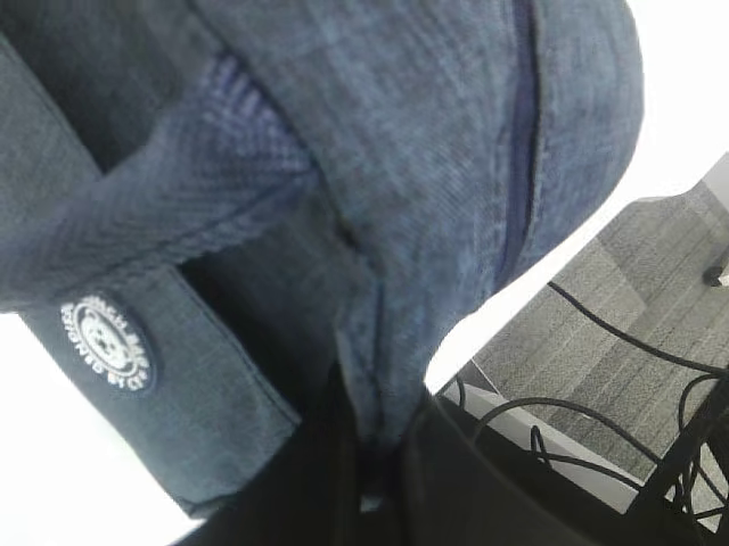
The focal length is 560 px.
the depth at the spot at column 529, row 367, in centimetres? Leave out the unit.
113.6
How far is the spot at column 6, row 346 from me, looking through this camera, in centimetres? Leave out the unit.
22.9
What distance is the spot at column 442, row 484 from the camera at, in centimetres? Leave out the unit.
7.4
Estimate how far from the lens the spot at column 482, row 380 is. [centimetres] Leave out the unit.
110.2
Tell me whether the spot at column 508, row 522 is closer to the camera than the spot at column 21, row 364. Write 1 for yes and 0 for no.
1
How long would a straight line from the spot at column 6, row 346 to the spot at column 504, row 316 be, in centimetres? Leave out the unit.
23.9
From the camera, how far is the spot at column 504, row 316, in centimetres? Leave out the unit.
31.4
